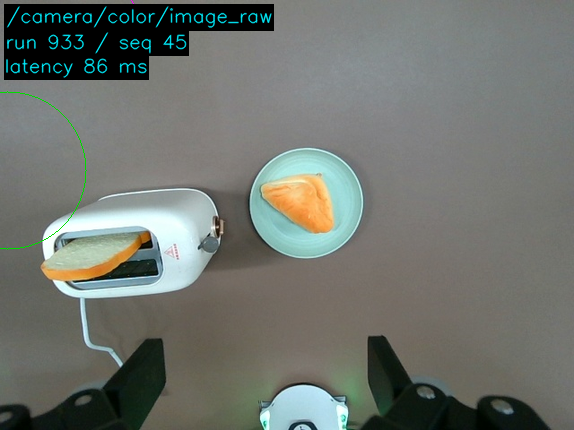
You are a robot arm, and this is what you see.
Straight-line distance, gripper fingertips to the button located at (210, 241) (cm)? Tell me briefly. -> Around 36.0 centimetres, I'd say.
